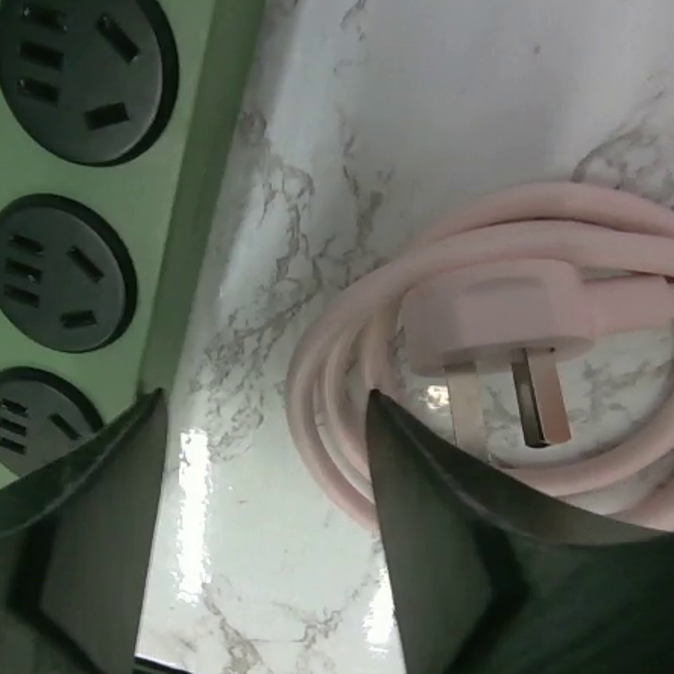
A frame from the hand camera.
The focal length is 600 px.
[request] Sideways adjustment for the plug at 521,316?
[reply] right by 4.9 cm
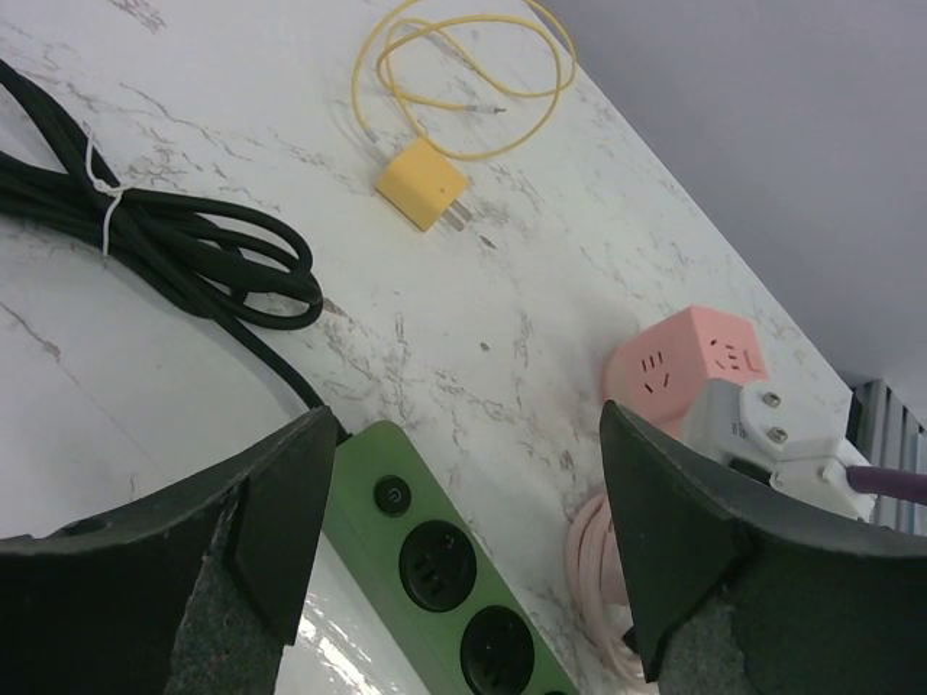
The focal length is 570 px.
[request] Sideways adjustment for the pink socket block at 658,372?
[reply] right by 11.1 cm
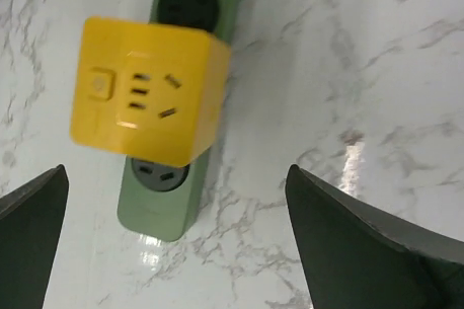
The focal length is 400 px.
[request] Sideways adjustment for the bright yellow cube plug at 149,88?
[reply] left by 1.1 cm
